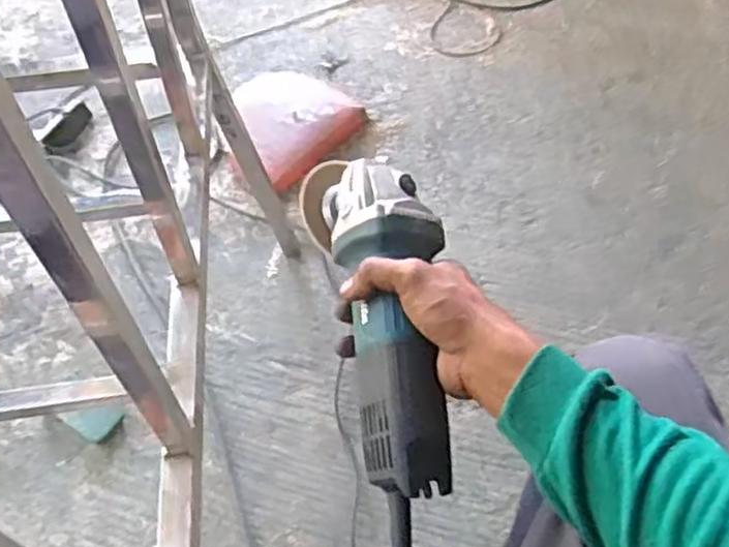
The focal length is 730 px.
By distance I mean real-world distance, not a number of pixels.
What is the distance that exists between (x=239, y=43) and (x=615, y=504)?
1.39 metres

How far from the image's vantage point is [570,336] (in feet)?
3.75

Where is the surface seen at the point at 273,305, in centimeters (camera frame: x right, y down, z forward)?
(-14.2, 4.8, 120.0)

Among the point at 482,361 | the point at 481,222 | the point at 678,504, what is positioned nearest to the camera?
the point at 678,504

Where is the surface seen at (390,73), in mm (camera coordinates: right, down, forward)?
(55, -408, 1449)

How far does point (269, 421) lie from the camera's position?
1.10 meters

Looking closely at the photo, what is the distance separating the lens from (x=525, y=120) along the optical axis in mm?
1361

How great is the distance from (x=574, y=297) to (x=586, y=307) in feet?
0.08

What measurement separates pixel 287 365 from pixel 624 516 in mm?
789

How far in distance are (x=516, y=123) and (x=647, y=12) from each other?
41.7cm

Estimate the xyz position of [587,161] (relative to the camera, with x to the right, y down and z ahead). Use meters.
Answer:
(0.441, -0.220, 1.378)

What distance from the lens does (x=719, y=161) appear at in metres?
1.23

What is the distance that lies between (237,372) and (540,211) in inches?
22.83

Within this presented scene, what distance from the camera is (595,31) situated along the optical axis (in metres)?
1.49

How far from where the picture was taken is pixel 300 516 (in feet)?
3.40

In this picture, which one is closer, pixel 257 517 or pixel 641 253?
pixel 257 517

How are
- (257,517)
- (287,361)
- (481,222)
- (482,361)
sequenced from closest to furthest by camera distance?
1. (482,361)
2. (257,517)
3. (287,361)
4. (481,222)

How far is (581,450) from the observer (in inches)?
16.70

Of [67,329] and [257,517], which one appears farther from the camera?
[67,329]

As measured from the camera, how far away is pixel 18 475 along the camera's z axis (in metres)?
1.12

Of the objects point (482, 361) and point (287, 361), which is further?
point (287, 361)

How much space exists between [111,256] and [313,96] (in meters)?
0.47

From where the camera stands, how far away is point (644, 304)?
1.18 m
